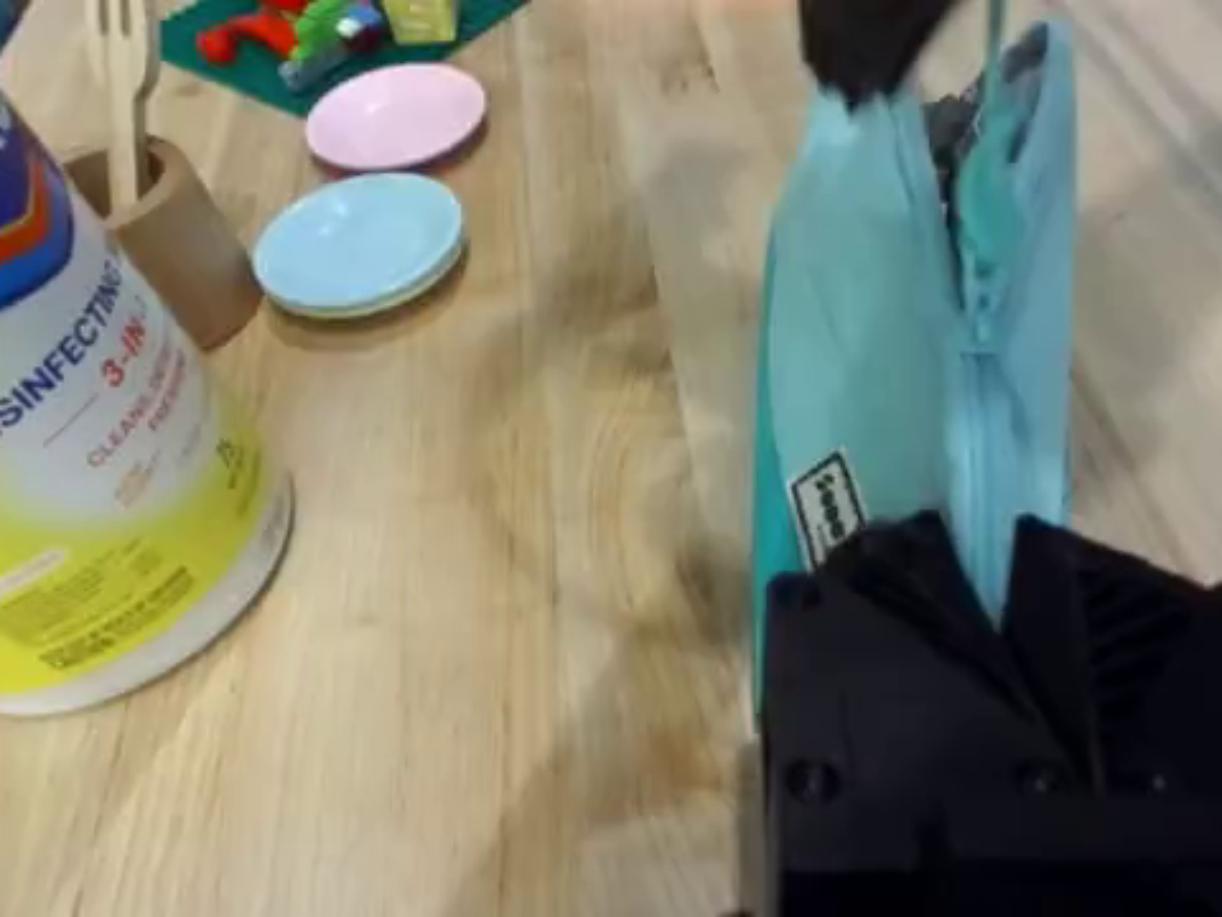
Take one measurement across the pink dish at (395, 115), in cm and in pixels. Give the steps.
Physical size ≈ 8.0 cm
Edge pixels: (307, 125), (488, 110)
Size in the image = √((488 - 307)² + (125 - 110)²) = 182 px
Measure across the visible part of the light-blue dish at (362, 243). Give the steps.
Physical size ≈ 7.8 cm
Edge pixels: (254, 276), (463, 217)
Size in the image = √((463 - 254)² + (276 - 217)²) = 217 px
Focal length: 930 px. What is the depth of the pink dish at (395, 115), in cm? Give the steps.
Depth = focal length · physical size / size in the image = 930 · 8.0 / 182 = 40.9 cm
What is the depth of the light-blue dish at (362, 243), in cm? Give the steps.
Depth = focal length · physical size / size in the image = 930 · 7.8 / 217 = 33.4 cm
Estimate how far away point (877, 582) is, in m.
0.163
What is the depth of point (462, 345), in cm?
33.7
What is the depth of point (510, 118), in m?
0.425
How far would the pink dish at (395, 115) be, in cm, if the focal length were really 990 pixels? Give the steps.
Depth = focal length · physical size / size in the image = 990 · 8.0 / 182 = 43.5 cm
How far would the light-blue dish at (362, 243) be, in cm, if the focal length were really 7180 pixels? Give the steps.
Depth = focal length · physical size / size in the image = 7180 · 7.8 / 217 = 258.1 cm
